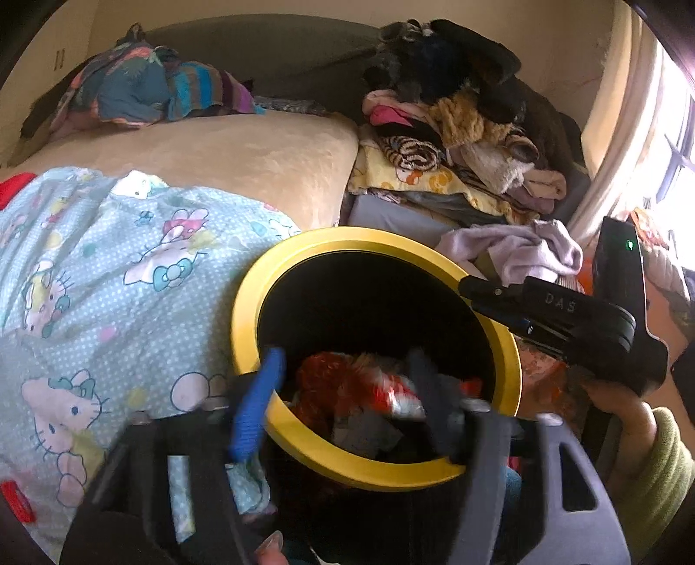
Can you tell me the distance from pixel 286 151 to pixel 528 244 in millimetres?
655

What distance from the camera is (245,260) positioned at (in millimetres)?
246

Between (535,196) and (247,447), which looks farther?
(535,196)

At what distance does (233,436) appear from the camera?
0.065 metres

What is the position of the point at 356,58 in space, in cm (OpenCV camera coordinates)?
(5.8, -115.4, 98.6)

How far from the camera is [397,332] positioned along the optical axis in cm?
36.2

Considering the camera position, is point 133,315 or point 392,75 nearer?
point 133,315

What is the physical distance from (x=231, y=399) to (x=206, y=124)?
36.15 inches

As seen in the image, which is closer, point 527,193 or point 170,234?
point 170,234

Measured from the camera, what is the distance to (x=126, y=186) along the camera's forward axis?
23.8cm

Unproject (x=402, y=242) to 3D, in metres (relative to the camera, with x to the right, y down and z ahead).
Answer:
(0.068, -0.052, 0.309)

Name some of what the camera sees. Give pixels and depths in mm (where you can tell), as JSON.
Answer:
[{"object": "Hello Kitty blanket", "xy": [109, 283]}, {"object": "red wrapper", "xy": [18, 500]}, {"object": "beige bed", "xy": [239, 152], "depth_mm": 502}]

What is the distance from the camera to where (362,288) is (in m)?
0.330

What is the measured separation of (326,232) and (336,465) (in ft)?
0.744

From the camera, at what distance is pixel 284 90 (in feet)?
3.645

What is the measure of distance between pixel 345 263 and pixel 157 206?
24.0cm

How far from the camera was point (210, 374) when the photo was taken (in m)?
0.167

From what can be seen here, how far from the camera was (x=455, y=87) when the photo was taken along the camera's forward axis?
0.664 metres
